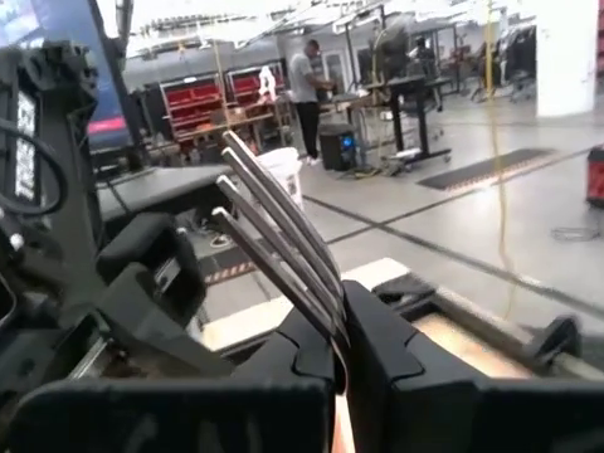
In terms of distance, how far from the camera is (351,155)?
485.9 cm

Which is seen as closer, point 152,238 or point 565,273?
point 152,238

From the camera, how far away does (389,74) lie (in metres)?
4.472

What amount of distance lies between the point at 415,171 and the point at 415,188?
56.8 cm

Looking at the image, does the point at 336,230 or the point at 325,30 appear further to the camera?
the point at 325,30

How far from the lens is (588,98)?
16.373 feet

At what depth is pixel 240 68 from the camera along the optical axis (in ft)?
16.588

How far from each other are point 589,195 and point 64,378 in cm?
322.6

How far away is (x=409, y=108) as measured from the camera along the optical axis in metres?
4.717

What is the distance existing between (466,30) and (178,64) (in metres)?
3.637

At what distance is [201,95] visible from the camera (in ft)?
16.374

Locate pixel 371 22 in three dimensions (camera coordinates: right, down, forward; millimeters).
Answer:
(868, -2547, 5092)

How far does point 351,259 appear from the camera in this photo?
2688 millimetres

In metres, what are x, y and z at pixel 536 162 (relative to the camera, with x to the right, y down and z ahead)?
(2.145, -0.581, 3.747)

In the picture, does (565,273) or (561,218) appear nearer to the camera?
(565,273)

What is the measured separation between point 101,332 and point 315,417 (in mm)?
173

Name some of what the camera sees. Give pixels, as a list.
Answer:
- tines (271, 215)

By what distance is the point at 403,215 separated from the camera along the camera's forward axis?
322.3 cm
